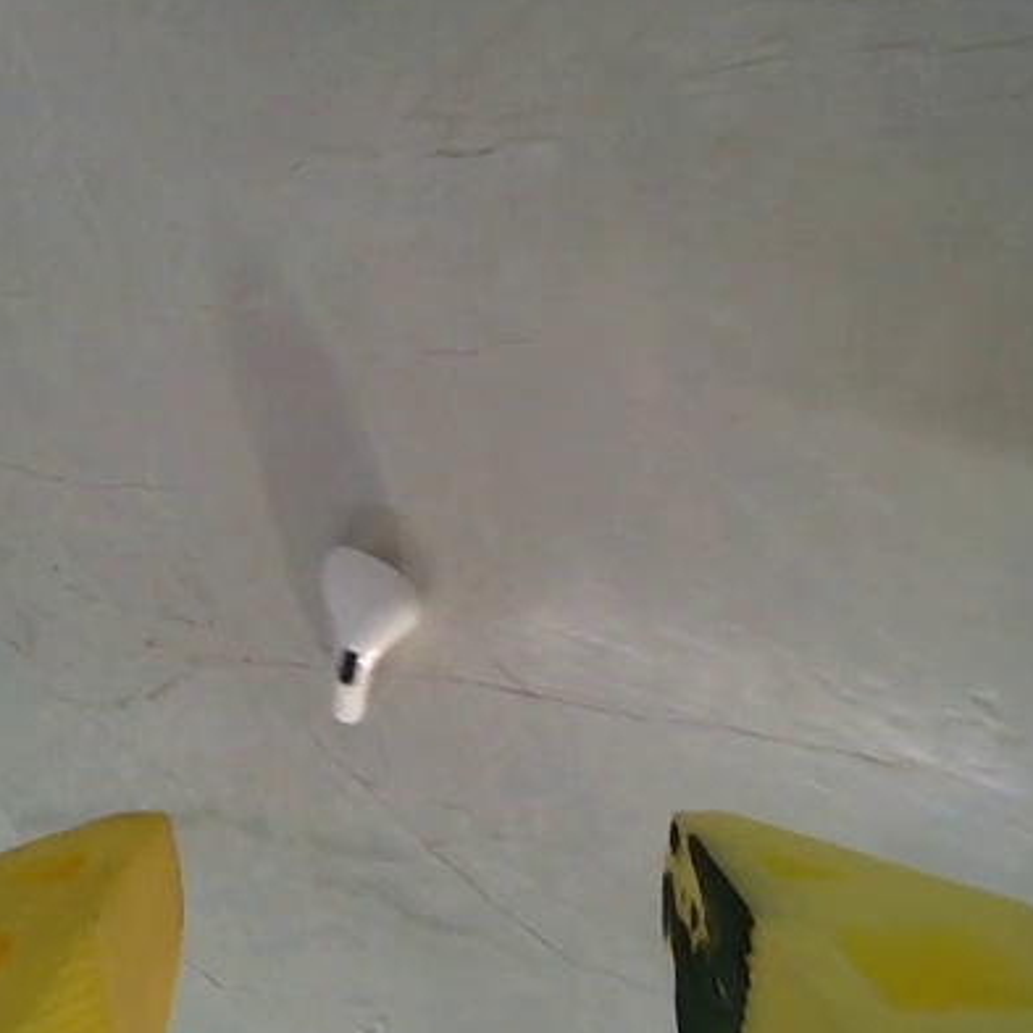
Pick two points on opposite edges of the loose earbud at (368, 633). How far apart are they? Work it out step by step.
Actual size ≈ 1.2 cm
Opposite edges: (333, 637), (414, 629)
Size in pixels = √((414 - 333)² + (637 - 629)²) = 81 px
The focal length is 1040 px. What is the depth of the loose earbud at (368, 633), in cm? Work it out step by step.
Depth = focal length · actual size / size in pixels = 1040 · 1.2 / 81 = 15.4 cm
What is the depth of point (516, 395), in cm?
14.4
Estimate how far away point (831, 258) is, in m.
0.12
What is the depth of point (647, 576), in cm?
14.4
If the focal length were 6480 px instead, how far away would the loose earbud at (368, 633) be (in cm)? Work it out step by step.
Depth = focal length · actual size / size in pixels = 6480 · 1.2 / 81 = 96.0 cm
